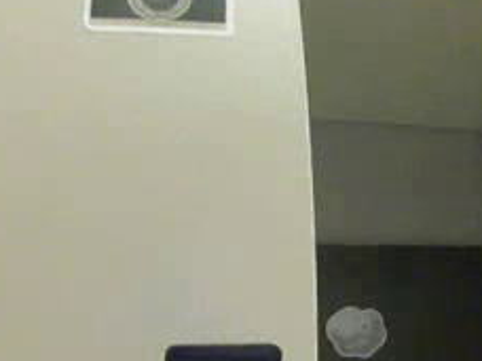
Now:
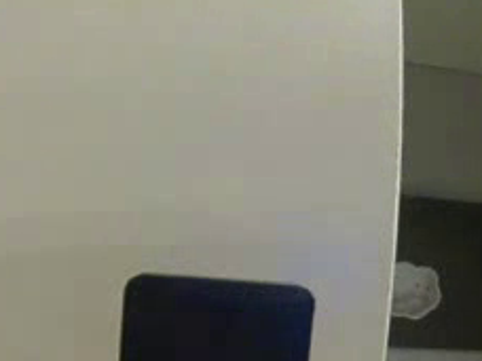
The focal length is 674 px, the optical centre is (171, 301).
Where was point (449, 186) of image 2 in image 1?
[387, 233]
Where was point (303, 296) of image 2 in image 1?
[274, 350]
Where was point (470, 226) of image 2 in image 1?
[405, 270]
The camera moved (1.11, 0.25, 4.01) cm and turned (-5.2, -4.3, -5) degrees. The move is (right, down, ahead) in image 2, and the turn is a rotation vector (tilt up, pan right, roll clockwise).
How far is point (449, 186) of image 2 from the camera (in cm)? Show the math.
In image 1: (387, 233)
Lens distortion: too large to triangulate
Estimated depth ≈ 44.0 cm
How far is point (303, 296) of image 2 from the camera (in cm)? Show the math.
In image 1: (274, 350)
Lens distortion: too large to triangulate
Estimated depth ≈ 11.0 cm
